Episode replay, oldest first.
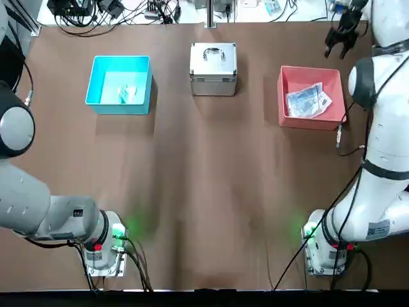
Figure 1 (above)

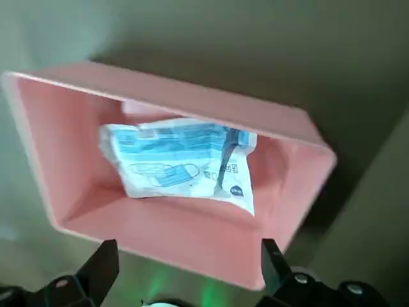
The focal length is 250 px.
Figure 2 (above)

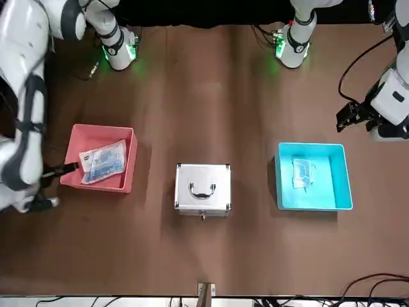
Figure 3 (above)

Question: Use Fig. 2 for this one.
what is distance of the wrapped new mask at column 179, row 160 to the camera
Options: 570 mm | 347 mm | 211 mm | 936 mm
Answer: 347 mm

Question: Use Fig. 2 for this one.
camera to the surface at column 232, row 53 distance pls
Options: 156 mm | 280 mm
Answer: 280 mm

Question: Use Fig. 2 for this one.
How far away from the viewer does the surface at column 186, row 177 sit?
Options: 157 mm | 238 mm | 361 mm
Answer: 361 mm

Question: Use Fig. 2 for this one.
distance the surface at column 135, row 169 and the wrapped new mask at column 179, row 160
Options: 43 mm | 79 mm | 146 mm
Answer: 79 mm

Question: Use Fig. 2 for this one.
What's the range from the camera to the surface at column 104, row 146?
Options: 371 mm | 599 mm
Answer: 371 mm

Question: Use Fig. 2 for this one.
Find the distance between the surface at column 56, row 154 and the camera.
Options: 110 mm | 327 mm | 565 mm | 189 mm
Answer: 327 mm

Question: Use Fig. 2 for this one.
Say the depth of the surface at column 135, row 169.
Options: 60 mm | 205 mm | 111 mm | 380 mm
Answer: 380 mm

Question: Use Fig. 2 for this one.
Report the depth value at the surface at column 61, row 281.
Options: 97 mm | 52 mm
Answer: 97 mm

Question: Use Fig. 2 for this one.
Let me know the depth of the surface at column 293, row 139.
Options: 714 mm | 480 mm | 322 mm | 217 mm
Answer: 217 mm

